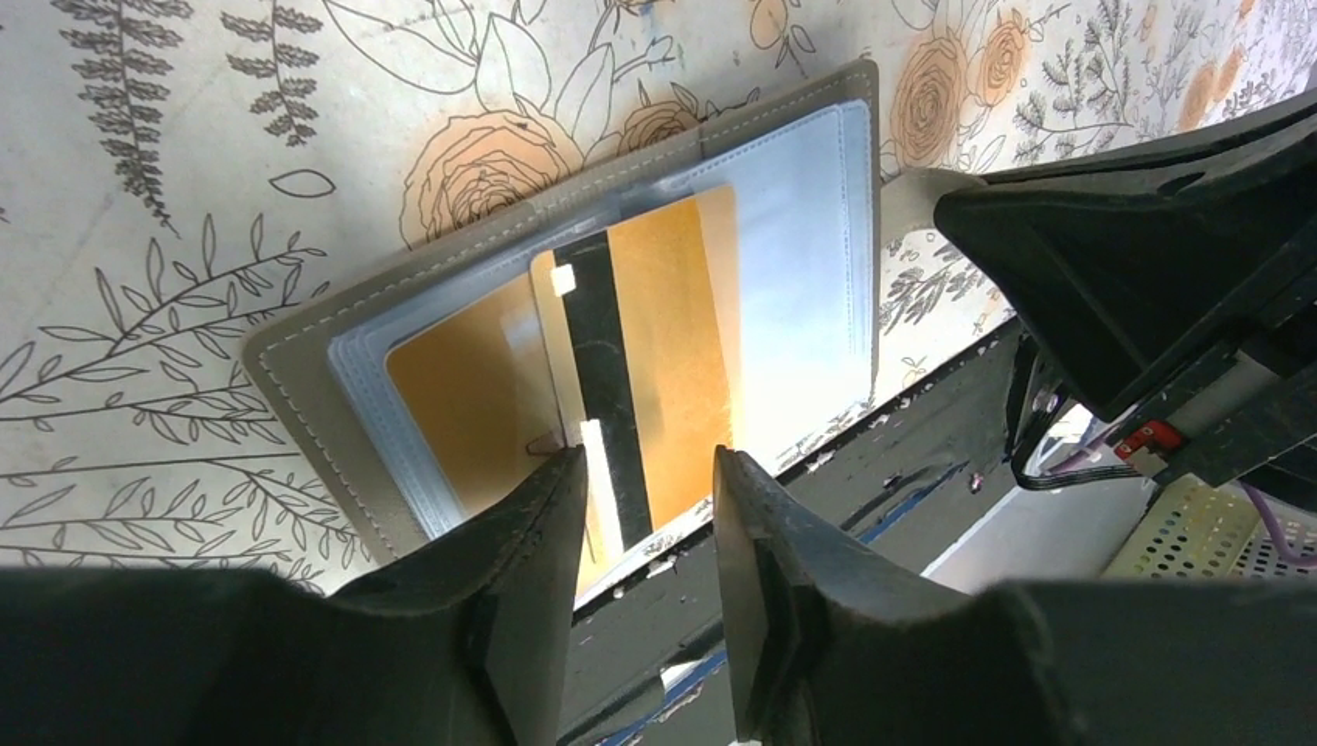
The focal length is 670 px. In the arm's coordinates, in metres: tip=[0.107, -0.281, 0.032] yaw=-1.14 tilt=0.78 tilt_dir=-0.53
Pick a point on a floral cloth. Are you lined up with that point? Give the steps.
Floral cloth: pixel (253, 140)
Spot straight below the gripper: (610, 436)
Offset right in the picture ~ -0.058 m
Offset up in the picture ~ 0.071 m
Picture right, in the arm's axes = (cos(yaw), sin(yaw)) = (cos(-1.14), sin(-1.14)) = (0.418, -0.909)
Picture up, in the arm's axes = (-sin(yaw), cos(yaw)) = (0.909, 0.418)
Move = offset right * picture right + offset up * picture up = -0.058 * (0.418, -0.909) + 0.071 * (0.909, 0.418) = (0.040, 0.082) m
Target = tip + move = (0.107, -0.281) + (0.040, 0.082) = (0.147, -0.199) m
Length of the move = sqrt(0.040**2 + 0.082**2) = 0.091 m
Lined up (within 0.02 m)? 0.091 >= 0.02, so no
